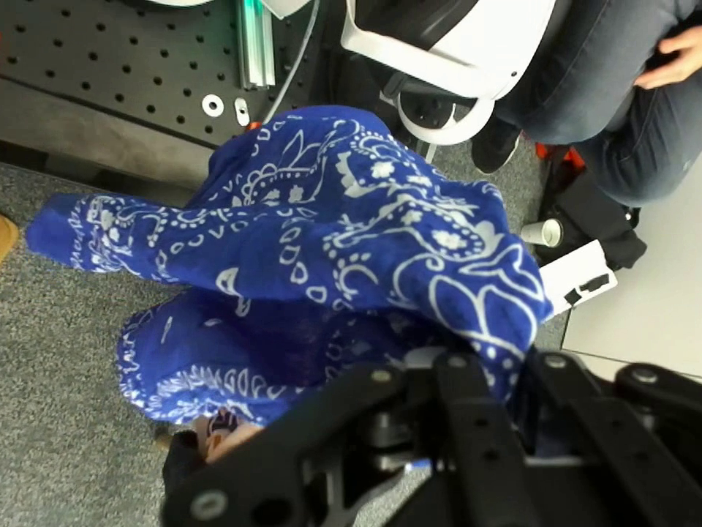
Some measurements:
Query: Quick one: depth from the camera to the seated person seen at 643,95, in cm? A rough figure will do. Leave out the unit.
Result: 98
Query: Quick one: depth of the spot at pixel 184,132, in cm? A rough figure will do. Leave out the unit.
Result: 50
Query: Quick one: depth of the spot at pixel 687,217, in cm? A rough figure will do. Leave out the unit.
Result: 168
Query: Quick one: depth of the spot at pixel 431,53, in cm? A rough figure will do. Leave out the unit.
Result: 42
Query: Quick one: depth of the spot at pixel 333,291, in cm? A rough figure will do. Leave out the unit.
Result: 15
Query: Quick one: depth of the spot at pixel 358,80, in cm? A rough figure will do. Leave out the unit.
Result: 59
